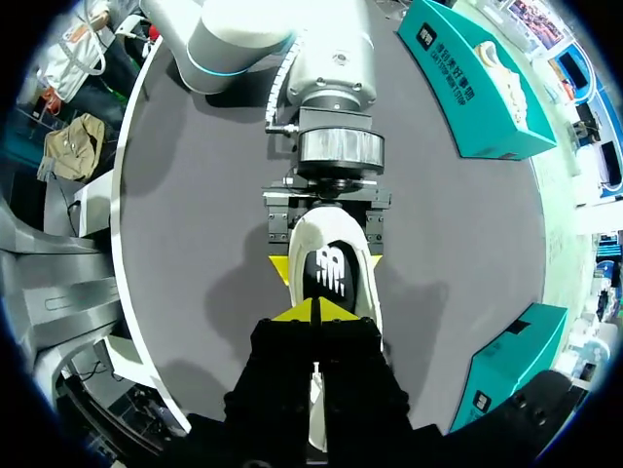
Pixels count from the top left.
Quick one: depth of the spot at pixel (231, 312) (millimeters)?
247 mm

What's the camera's distance to the insole at (331, 274) (millimeters)?
213 mm

Depth comparison between the spot at pixel (419, 184) and the spot at pixel (282, 266): which is farther?
The spot at pixel (419, 184)

The spot at pixel (168, 259) and the spot at pixel (323, 72): which of them is farther from the lens?
The spot at pixel (168, 259)

